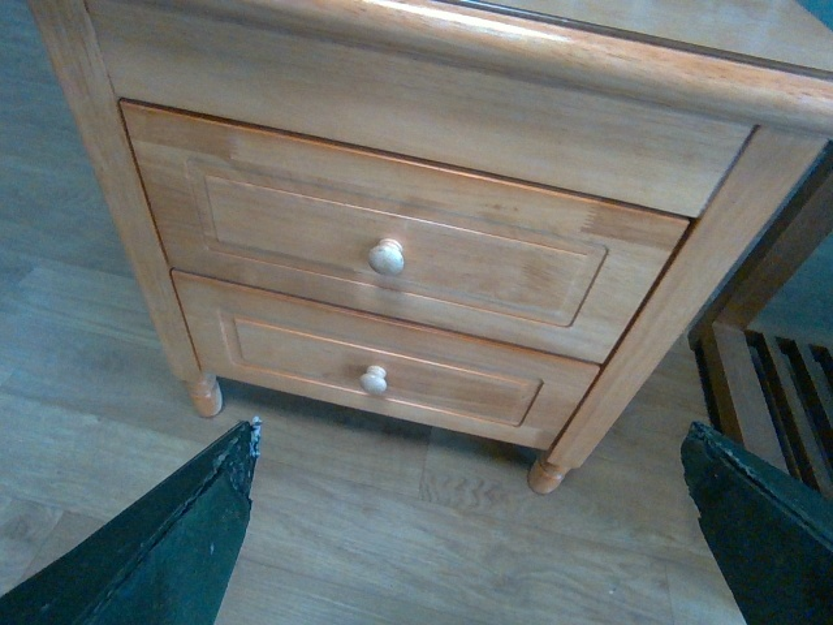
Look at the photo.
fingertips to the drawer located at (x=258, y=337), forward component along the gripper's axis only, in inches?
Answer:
Around 13.2 in
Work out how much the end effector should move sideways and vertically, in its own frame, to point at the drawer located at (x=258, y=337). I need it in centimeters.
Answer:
Left: 15.8 cm and down: 18.9 cm
